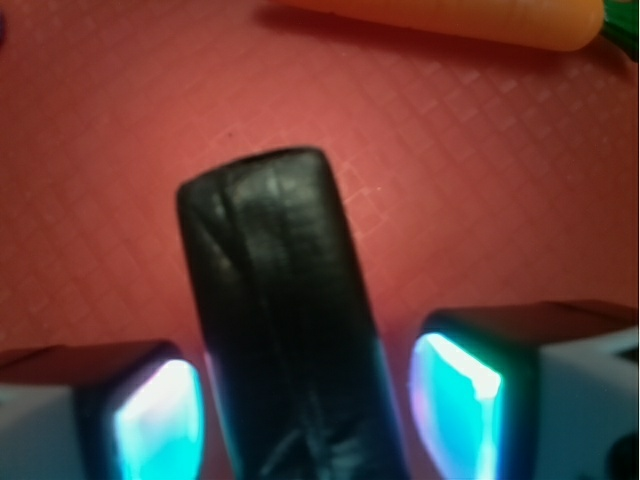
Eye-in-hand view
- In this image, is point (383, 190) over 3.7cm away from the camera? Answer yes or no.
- Yes.
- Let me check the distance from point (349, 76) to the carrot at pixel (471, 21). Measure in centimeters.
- Roughly 3cm.
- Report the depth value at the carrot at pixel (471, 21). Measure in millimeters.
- Roughly 81mm.
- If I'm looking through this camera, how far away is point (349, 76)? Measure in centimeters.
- Roughly 9cm.
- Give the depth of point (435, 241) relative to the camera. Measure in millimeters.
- Roughly 90mm.
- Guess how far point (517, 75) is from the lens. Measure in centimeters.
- Roughly 9cm.
